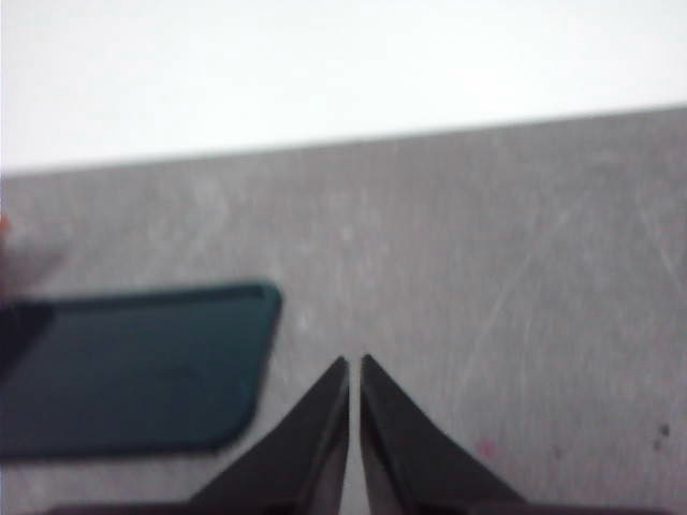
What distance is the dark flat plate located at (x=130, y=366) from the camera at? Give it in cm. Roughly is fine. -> I'd say 36cm.
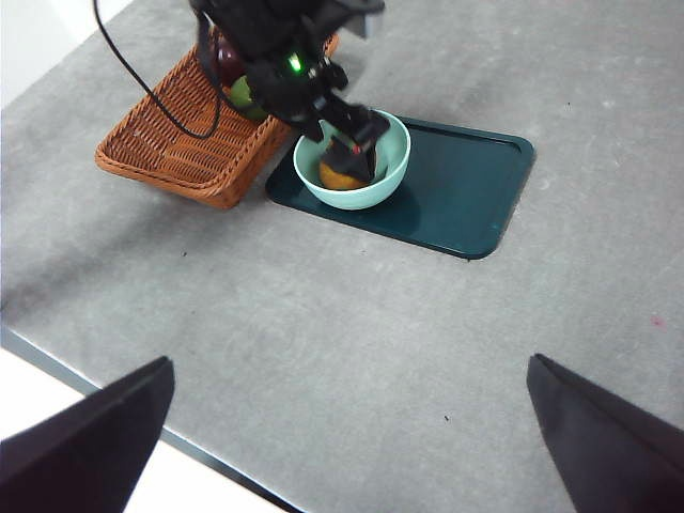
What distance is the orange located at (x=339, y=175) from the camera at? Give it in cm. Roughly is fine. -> I'd say 49cm.
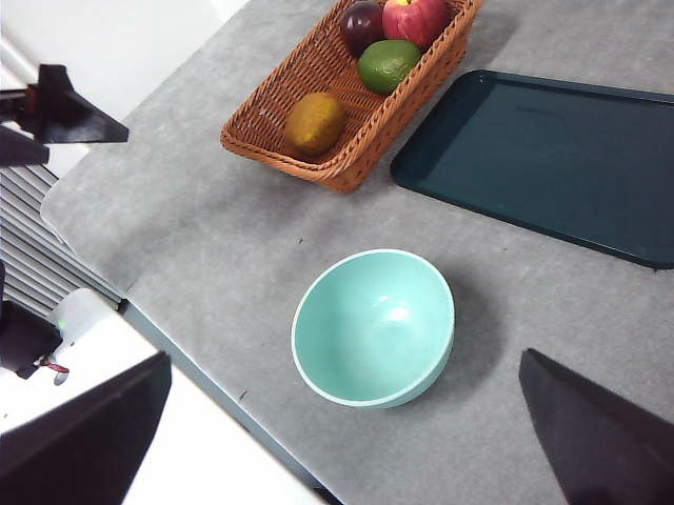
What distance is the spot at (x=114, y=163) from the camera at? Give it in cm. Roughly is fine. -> I'd say 71cm.
